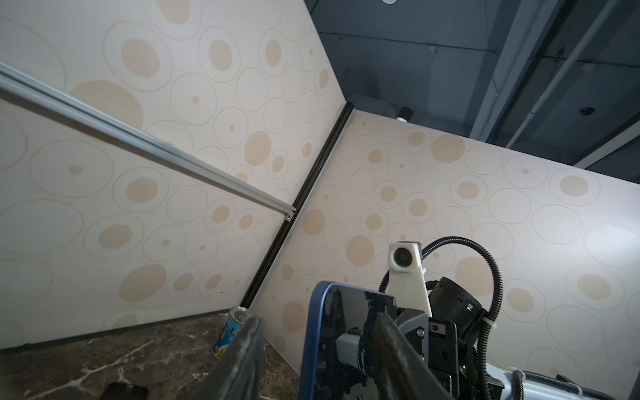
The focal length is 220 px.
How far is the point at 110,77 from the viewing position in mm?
386

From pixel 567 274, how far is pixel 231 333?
0.899 meters

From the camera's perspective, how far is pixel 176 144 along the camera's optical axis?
1.675 ft

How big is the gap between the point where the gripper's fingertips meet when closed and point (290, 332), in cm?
86.8

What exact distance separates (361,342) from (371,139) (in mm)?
863

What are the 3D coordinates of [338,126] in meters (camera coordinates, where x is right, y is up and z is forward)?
(0.092, 0.294, 0.966)

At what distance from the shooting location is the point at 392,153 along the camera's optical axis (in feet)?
2.793

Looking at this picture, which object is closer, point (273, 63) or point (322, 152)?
point (273, 63)

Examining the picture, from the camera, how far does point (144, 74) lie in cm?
41.9

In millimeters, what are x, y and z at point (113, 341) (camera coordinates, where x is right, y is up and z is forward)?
(-460, -299, 507)

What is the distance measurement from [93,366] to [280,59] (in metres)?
0.783

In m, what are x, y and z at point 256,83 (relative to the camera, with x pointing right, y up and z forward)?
(-0.163, 0.292, 0.604)

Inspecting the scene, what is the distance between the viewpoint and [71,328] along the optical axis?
485 millimetres

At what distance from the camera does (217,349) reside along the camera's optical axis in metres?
0.618

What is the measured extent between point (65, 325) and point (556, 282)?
117.2 cm

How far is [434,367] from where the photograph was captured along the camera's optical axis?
0.755 ft

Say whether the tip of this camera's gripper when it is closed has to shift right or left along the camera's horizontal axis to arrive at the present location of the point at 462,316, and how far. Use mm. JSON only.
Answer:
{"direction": "right", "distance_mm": 190}

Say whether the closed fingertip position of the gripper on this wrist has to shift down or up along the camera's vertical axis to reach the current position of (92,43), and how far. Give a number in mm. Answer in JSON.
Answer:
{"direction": "up", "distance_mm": 283}

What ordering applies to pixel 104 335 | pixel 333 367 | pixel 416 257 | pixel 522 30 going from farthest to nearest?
pixel 522 30, pixel 104 335, pixel 416 257, pixel 333 367

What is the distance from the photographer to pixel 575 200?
0.607 m

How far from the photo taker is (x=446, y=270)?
27.27 inches

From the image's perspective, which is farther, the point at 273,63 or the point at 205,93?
the point at 273,63

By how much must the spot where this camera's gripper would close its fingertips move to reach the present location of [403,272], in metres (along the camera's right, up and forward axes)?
(0.107, -0.032, 0.180)

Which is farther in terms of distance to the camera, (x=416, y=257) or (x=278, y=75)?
(x=278, y=75)

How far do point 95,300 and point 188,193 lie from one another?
0.293 metres

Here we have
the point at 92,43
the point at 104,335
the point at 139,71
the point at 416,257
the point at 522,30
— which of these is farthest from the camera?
the point at 522,30

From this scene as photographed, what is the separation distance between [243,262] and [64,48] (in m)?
0.685
